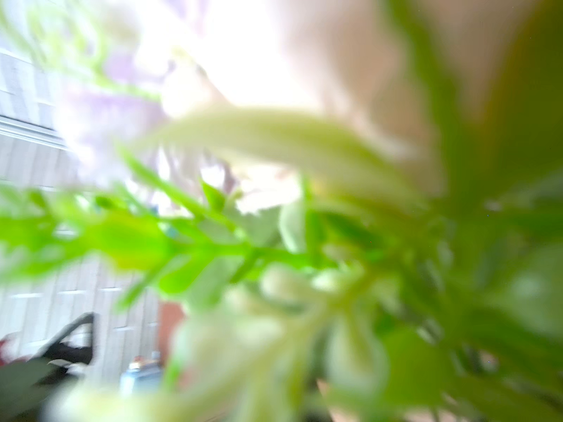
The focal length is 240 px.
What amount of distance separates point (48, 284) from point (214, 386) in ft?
2.812

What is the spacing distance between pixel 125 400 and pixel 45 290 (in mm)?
825

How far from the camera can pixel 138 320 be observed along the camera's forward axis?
0.775 m

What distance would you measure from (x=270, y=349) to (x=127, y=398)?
52mm

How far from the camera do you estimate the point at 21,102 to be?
0.548 meters

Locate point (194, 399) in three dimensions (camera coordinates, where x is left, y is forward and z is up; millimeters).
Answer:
(25, 70, -51)

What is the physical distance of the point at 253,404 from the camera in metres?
0.062

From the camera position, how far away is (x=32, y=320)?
2.020 ft

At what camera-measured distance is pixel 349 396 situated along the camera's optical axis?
0.072 meters

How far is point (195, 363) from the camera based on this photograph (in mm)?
73

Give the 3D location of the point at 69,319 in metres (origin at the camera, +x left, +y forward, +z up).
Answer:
(0.592, 0.664, -0.285)

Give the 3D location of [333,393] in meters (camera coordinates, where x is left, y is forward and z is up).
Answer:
(-0.014, 0.065, -0.046)

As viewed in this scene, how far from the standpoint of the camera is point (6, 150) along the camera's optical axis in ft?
2.122

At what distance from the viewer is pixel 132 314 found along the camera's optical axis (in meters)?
0.766

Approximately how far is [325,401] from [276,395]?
0.045ft

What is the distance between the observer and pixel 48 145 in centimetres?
70.4

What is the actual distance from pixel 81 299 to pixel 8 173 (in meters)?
0.377
